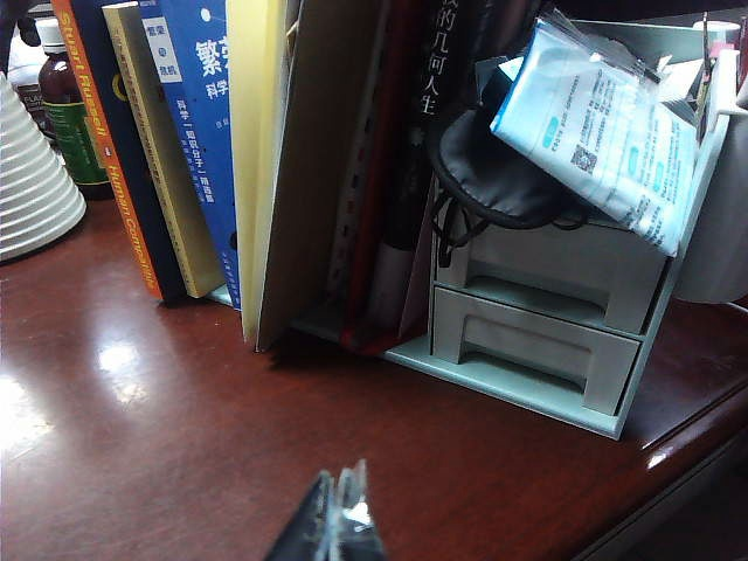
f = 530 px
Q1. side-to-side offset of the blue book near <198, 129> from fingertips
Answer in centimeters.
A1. Should be 11.1 cm left.

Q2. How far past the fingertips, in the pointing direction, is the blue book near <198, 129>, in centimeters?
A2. The blue book near <198, 129> is 26.9 cm ahead.

